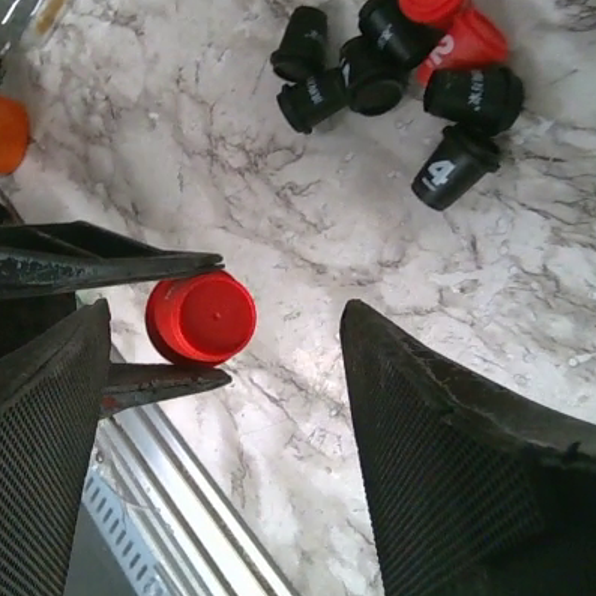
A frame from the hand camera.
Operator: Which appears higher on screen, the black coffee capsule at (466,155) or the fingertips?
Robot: the black coffee capsule at (466,155)
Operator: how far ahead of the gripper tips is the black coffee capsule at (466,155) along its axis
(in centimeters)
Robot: 15.1cm
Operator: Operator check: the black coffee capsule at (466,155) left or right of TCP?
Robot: right
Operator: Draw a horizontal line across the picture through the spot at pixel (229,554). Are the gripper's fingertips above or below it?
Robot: above
